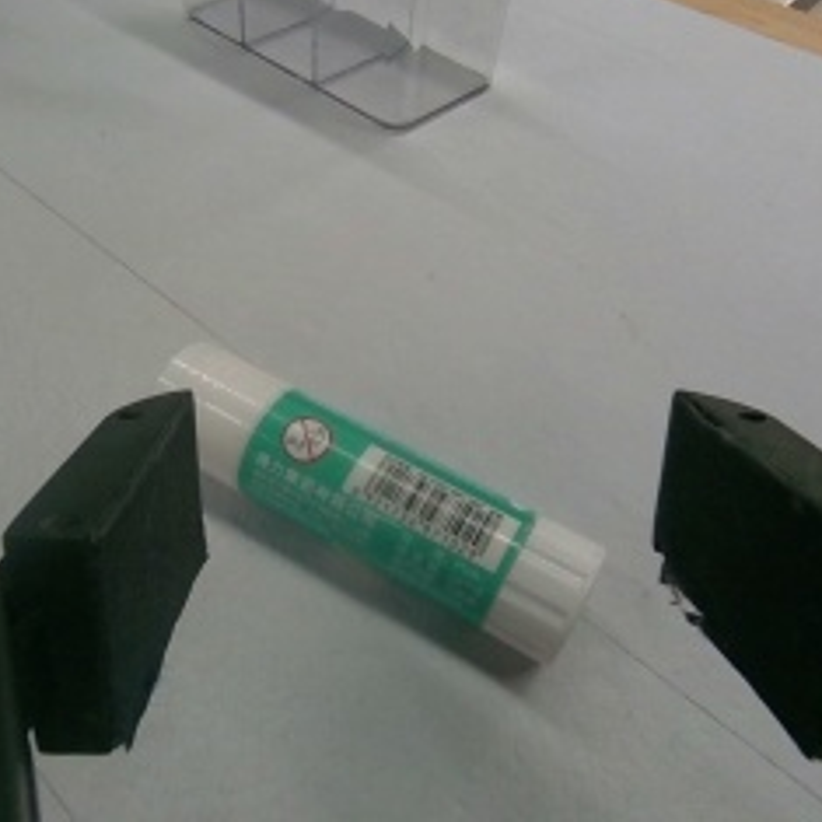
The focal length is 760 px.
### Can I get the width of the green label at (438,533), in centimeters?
2.2cm.

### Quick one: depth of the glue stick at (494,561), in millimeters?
139mm.

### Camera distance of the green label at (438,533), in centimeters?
14.2cm.

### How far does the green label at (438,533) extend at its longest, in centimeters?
5.6cm.

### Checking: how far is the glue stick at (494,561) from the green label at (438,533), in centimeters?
1.1cm.

